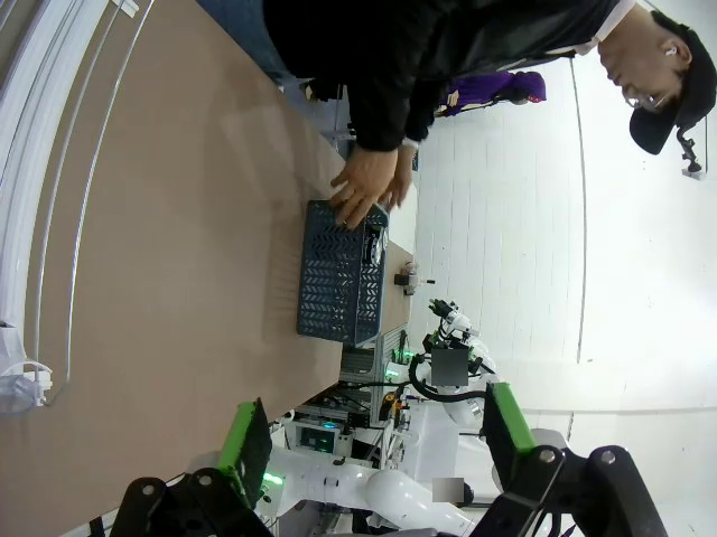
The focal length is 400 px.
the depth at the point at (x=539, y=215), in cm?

About 425.3 cm

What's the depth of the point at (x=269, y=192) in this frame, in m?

About 0.652 m

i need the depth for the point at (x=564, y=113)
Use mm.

About 4272 mm

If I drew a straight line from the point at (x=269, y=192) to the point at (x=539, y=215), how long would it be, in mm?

About 4233 mm

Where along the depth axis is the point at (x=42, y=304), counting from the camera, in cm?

About 26.2 cm

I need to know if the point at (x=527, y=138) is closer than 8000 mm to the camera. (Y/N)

Y

